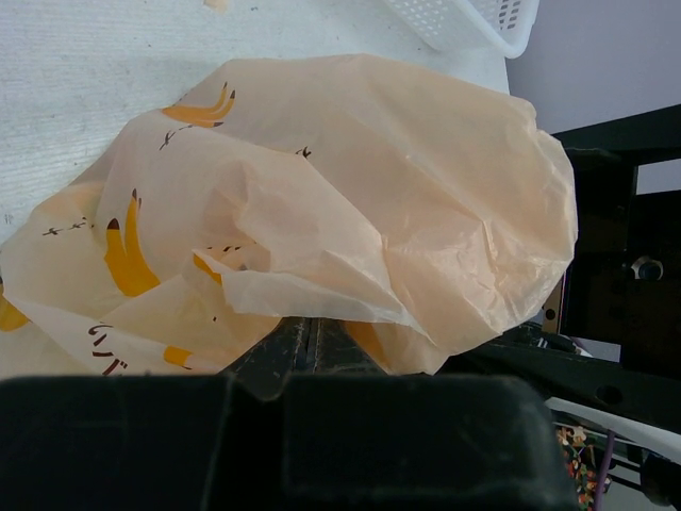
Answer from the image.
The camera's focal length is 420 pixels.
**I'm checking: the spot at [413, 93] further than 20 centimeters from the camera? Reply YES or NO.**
NO

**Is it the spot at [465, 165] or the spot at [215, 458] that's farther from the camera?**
the spot at [465, 165]

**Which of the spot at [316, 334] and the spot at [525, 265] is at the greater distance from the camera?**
the spot at [525, 265]

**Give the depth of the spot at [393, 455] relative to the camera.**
approximately 3.1 centimeters

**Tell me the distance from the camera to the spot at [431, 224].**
approximately 13.2 centimeters

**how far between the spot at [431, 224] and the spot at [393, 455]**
approximately 10.8 centimeters

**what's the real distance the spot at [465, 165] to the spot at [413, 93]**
approximately 3.3 centimeters

